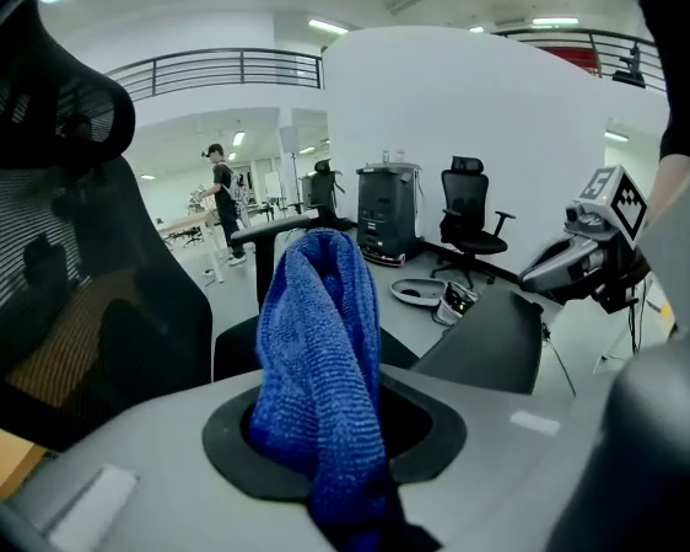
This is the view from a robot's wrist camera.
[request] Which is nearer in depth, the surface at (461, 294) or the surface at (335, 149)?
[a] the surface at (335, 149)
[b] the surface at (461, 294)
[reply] [b] the surface at (461, 294)
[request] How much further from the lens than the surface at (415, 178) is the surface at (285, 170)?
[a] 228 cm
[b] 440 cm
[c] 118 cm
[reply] [c] 118 cm
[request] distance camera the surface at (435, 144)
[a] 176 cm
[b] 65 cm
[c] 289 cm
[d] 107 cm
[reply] [a] 176 cm
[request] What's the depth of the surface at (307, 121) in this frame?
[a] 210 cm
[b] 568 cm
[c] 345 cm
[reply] [c] 345 cm
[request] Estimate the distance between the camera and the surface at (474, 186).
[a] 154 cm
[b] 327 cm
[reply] [a] 154 cm
